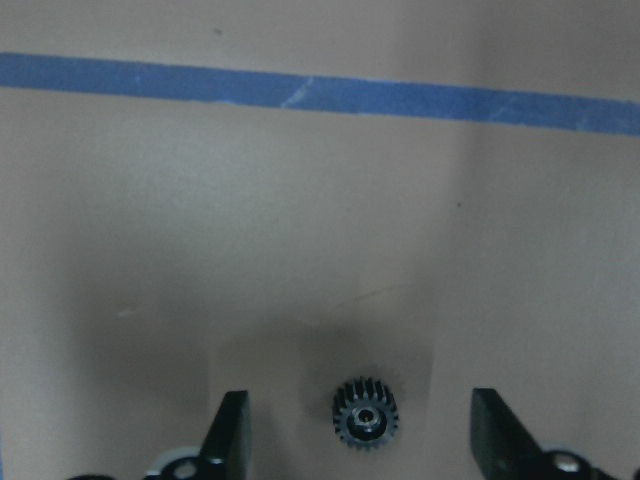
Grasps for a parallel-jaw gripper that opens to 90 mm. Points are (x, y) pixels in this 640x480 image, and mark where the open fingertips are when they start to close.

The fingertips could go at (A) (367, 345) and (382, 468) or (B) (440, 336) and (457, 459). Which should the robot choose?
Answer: A

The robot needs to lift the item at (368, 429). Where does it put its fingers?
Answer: [[301, 419], [427, 400]]

